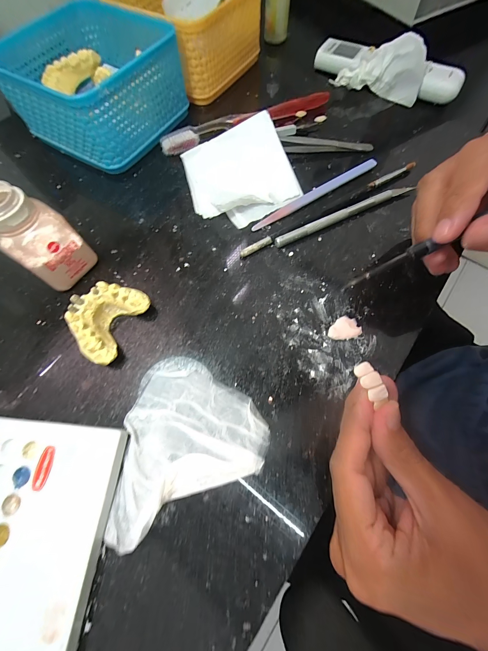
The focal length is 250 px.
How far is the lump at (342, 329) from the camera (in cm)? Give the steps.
Edge pixels: (327, 331), (362, 331)
Real size parallel to the image plane ≈ 2.5 cm
Size in pixels = 362 - 327 = 35 px
Depth = focal length * real size / size in pixels = 250 * 2.5 / 35 = 17.9 cm
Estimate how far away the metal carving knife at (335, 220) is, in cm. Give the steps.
Edge pixels: (274, 245), (411, 186)
Real size parallel to the image plane ≈ 12.9 cm
Size in pixels = sqrt((411 - 274)^2 + (245 - 186)^2) = 149 px
Depth = focal length * real size / size in pixels = 250 * 12.9 / 149 = 21.6 cm
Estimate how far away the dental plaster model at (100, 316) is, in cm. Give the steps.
Edge pixels: (135, 289), (89, 361)
Real size parallel to the image plane ≈ 6.0 cm
Size in pixels = sqrt((135 - 89)^2 + (361 - 289)^2) = 85 px
Depth = focal length * real size / size in pixels = 250 * 6.0 / 85 = 17.6 cm
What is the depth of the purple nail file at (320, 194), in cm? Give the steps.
Edge pixels: (251, 229), (376, 160)
Real size parallel to the image plane ≈ 12.9 cm
Size in pixels = sqrt((376 - 251)^2 + (229 - 160)^2) = 143 px
Depth = focal length * real size / size in pixels = 250 * 12.9 / 143 = 22.6 cm
